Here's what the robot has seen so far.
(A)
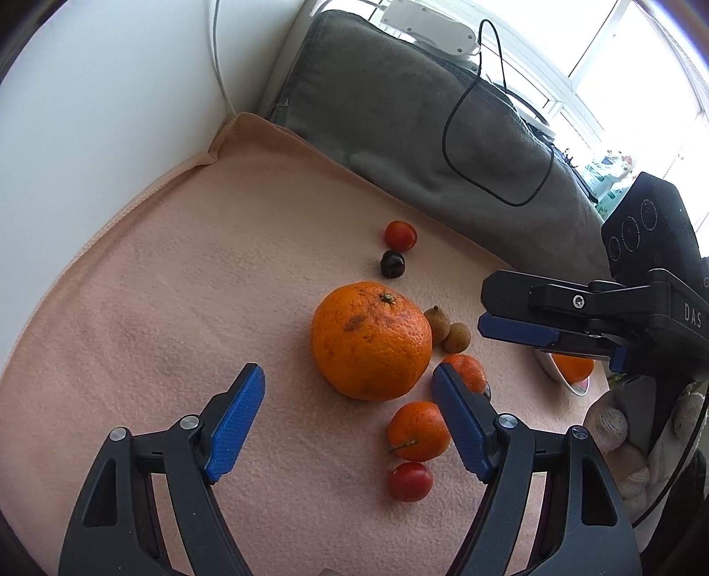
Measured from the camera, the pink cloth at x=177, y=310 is 135 millimeters away.
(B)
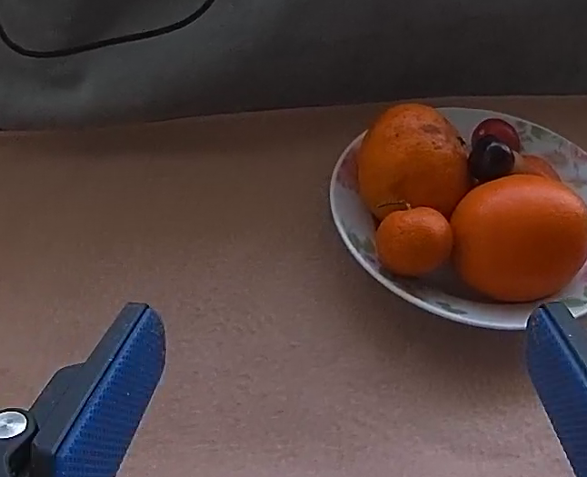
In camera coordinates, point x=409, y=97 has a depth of 390 millimeters.
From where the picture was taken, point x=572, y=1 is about 341 millimeters away.
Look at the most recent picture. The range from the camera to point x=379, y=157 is 284 millimeters.
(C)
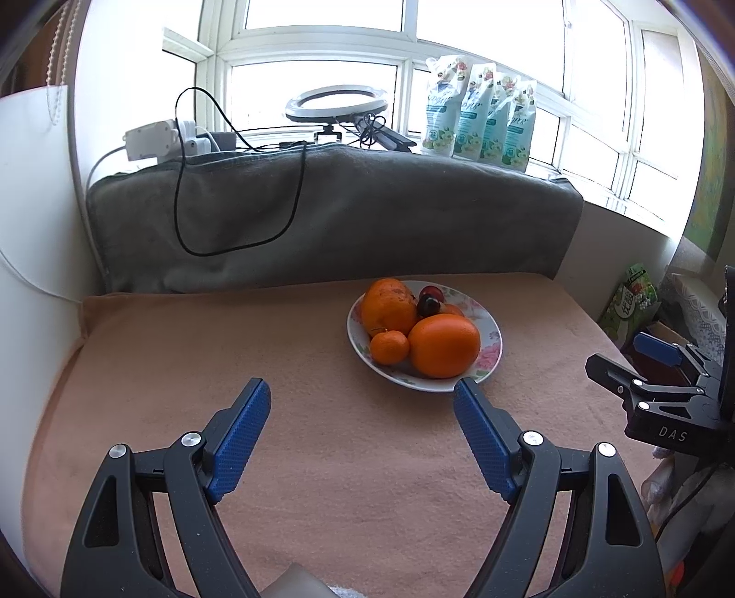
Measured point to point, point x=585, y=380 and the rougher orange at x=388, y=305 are 284 millimeters apart.
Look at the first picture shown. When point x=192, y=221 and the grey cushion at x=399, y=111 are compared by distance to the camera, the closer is point x=192, y=221.
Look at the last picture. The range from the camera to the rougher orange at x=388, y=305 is 283 millimeters.
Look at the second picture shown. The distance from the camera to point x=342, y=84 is 365 millimeters.
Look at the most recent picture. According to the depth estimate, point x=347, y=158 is 305 millimeters from the camera.
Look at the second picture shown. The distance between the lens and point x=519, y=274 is 251 millimeters.
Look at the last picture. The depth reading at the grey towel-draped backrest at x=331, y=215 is 326 millimeters.
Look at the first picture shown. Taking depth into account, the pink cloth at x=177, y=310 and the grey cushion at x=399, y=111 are 294 millimeters apart.
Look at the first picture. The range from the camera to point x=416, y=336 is 139 millimeters.
